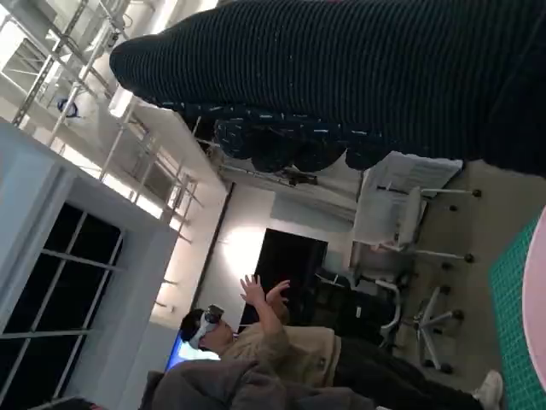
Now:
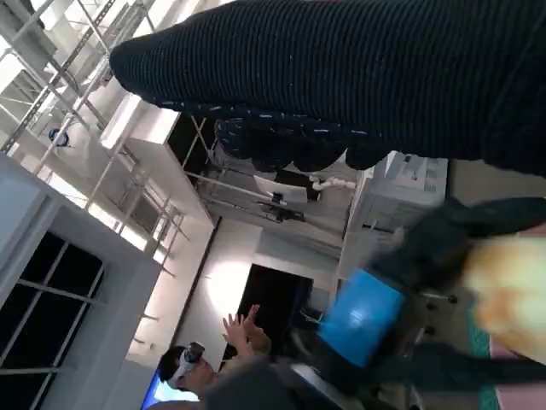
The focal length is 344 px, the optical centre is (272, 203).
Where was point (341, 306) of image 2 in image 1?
moved
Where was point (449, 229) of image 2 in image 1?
moved
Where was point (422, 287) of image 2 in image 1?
moved
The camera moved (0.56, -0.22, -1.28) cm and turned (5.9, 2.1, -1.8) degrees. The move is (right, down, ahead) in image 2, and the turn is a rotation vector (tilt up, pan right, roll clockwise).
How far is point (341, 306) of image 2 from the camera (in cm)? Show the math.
Match in image 1: it moved, so can't triangulate
Depth ≈ 16.5 cm
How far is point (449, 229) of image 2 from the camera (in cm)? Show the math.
Match in image 1: it moved, so can't triangulate
Depth ≈ 15.5 cm
